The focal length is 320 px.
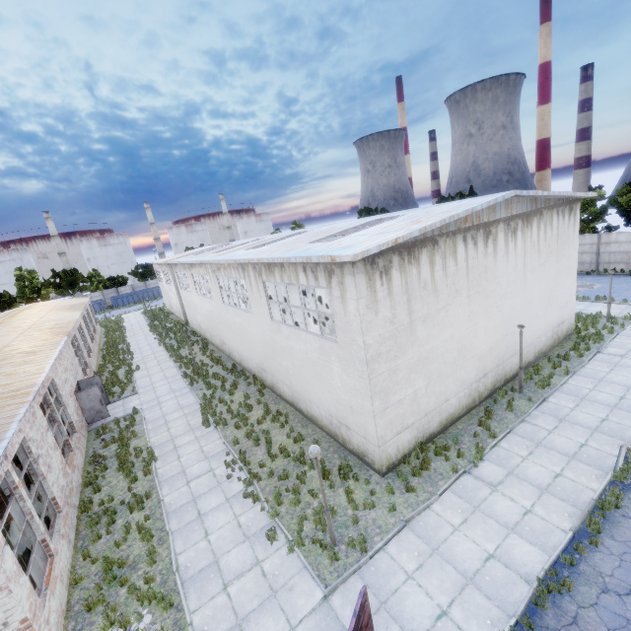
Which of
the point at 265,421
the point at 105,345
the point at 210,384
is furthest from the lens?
the point at 105,345

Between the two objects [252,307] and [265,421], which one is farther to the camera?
[252,307]

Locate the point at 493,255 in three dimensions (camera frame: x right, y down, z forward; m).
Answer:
(7.54, -2.53, 13.36)

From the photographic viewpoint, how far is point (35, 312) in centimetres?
3362

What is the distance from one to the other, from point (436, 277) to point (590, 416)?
849 cm

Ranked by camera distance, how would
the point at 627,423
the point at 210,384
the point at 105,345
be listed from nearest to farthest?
the point at 627,423, the point at 210,384, the point at 105,345

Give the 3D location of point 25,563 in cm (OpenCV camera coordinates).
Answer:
(-928, 793, 1009)

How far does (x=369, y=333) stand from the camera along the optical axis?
1006 centimetres

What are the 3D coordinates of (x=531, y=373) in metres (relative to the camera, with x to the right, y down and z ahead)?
(10.86, 2.89, 15.83)

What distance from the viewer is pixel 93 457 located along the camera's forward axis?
15211 mm

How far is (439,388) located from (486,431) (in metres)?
2.65

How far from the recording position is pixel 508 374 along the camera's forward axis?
50.9 ft

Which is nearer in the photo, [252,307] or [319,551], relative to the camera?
[319,551]

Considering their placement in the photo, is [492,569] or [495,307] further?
[495,307]

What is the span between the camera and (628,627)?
656cm

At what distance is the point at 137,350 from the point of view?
3272cm

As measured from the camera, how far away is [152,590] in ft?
28.7

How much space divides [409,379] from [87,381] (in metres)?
20.5

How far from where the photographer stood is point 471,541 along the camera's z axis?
8.74 meters

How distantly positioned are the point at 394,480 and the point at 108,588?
9.35m

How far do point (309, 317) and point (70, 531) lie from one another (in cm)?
2319

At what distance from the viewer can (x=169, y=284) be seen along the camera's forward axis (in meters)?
43.0

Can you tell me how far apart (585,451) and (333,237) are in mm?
12562
